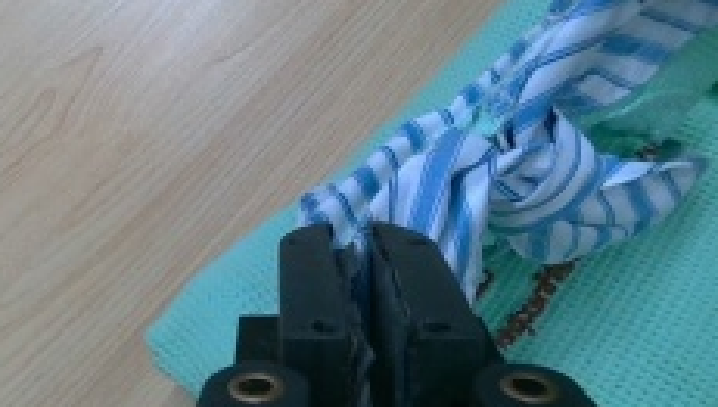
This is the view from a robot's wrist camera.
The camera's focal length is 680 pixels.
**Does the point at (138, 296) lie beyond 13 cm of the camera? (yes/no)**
Yes

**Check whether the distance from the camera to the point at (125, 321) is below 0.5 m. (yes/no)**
Yes

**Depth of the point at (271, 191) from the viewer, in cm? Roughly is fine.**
Around 22 cm

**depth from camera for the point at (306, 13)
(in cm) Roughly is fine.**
Around 26 cm

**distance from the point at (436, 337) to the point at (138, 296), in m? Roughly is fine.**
Around 0.15 m

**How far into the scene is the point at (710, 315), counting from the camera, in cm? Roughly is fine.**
Around 18 cm

